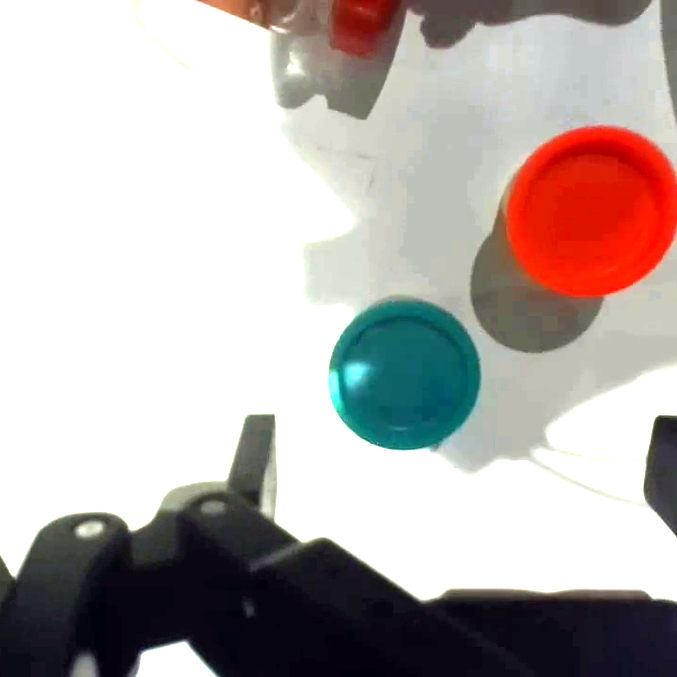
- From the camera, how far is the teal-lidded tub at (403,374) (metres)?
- 0.226 metres
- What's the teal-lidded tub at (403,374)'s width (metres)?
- 0.050 metres
